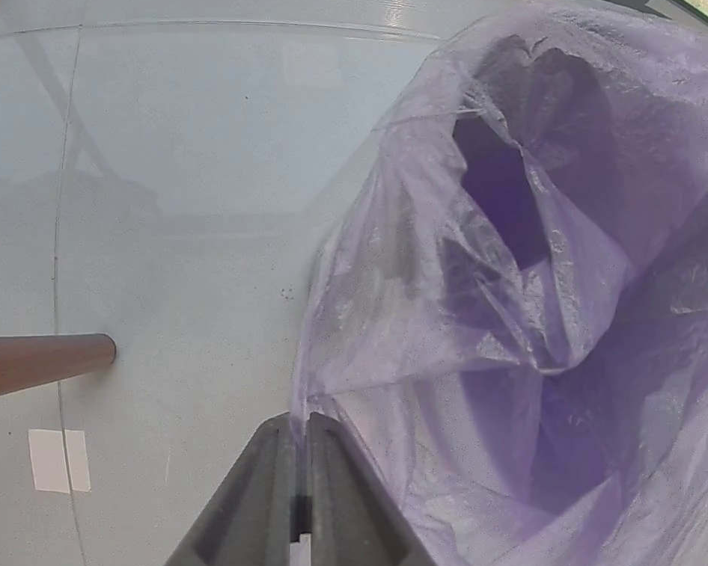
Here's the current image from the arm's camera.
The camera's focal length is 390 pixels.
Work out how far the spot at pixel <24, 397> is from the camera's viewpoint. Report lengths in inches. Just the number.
9.8
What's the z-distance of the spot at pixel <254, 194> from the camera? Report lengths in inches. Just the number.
12.7
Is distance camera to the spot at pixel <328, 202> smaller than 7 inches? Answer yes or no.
No
